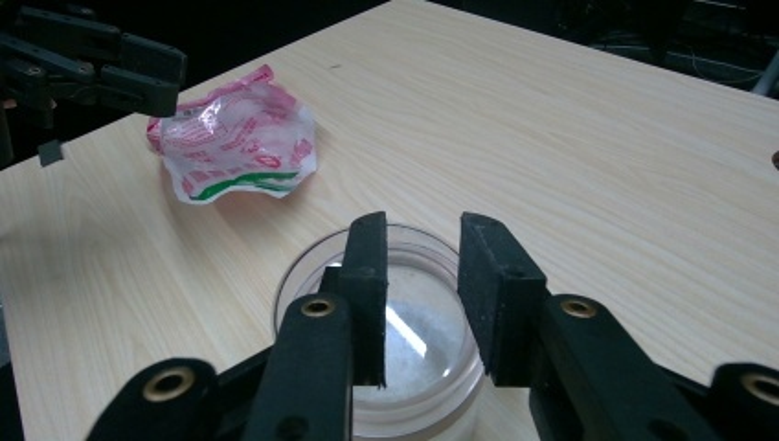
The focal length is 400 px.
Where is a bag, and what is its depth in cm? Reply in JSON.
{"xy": [237, 142], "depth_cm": 33.9}
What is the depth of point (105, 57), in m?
0.264
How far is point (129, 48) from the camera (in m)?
0.266
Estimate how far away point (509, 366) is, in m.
0.078
